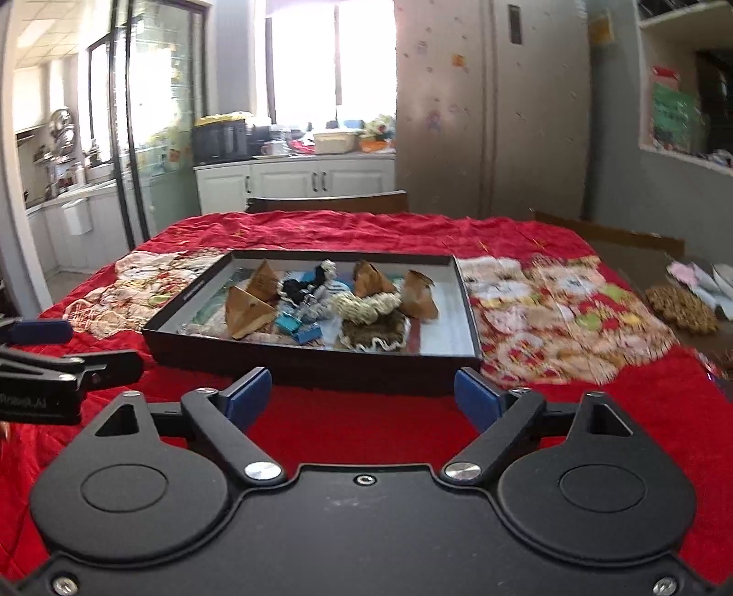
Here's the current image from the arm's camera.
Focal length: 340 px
Which is farther away in this picture, the surface at 446,177 or the surface at 291,193? the surface at 291,193
Measure the surface at 614,386 to the surface at 597,193, straight line. 1.41 meters
What distance separates the surface at 597,193 from the camera? 1.26 meters
